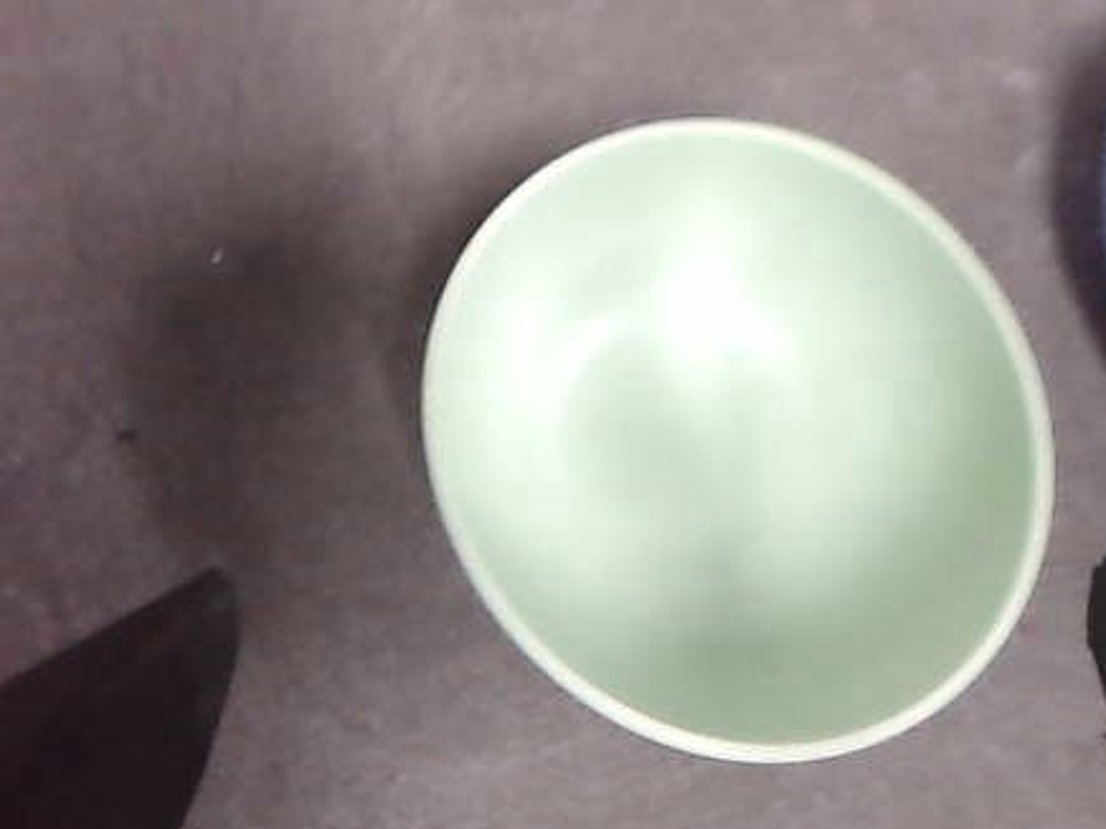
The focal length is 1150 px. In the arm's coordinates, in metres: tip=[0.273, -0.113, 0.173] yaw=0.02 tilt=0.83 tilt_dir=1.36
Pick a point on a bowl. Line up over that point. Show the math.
Bowl: at (739, 434)
Where the gripper would land: (511, 739)
Offset right in the picture ≈ 0.052 m
Offset up in the picture ≈ 0.073 m
Picture right, in the arm's axes = (cos(yaw), sin(yaw)) = (cos(0.02), sin(0.02)) = (1.000, 0.020)
Picture up, in the arm's axes = (-sin(yaw), cos(yaw)) = (-0.020, 1.000)
Move = offset right × picture right + offset up × picture up = 0.052 × (1.000, 0.020) + 0.073 × (-0.020, 1.000) = (0.051, 0.074) m
Target = tip + move = (0.273, -0.113) + (0.051, 0.074) = (0.324, -0.039) m
Distance to move = √(0.051² + 0.074²) = 0.090 m
Lined up already (within 0.02 m)? 0.090 ≥ 0.02, so no
